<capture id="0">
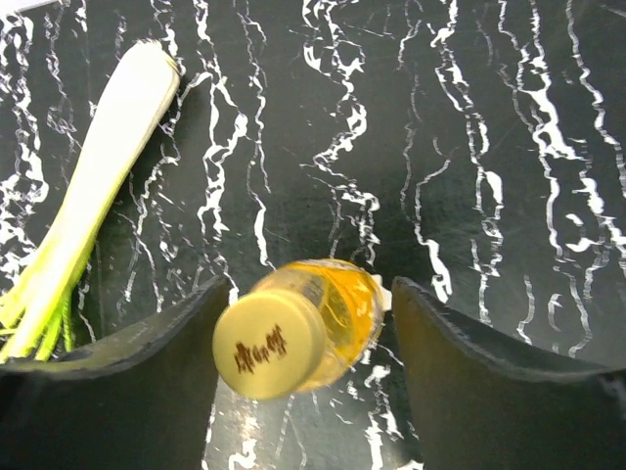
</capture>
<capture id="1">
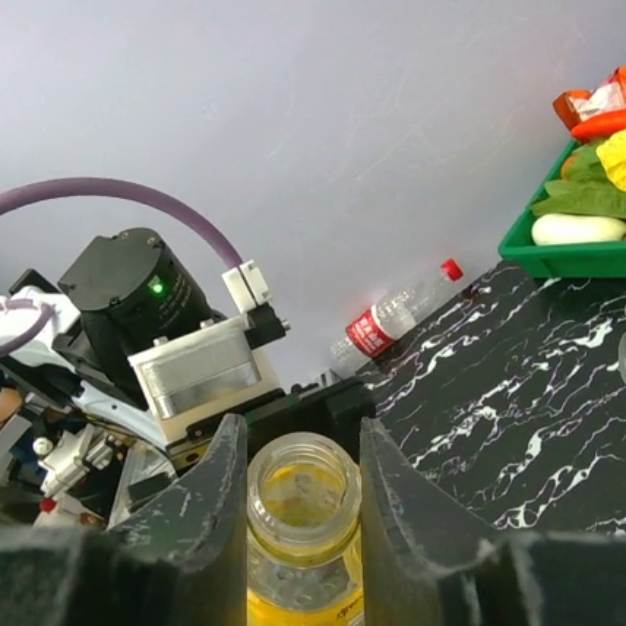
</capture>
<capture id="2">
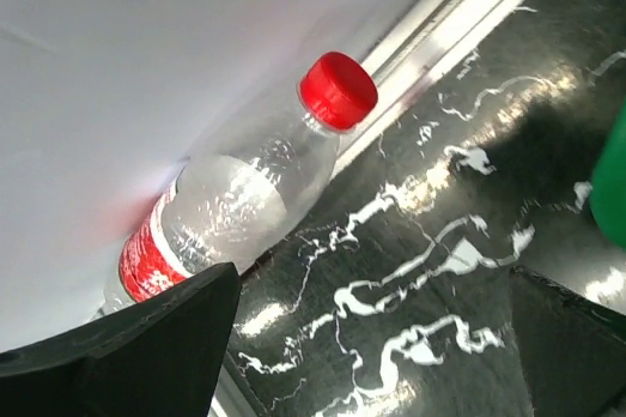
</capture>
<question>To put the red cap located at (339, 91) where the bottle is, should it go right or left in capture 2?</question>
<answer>Left.</answer>
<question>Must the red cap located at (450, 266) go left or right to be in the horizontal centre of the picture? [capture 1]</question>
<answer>Left.</answer>
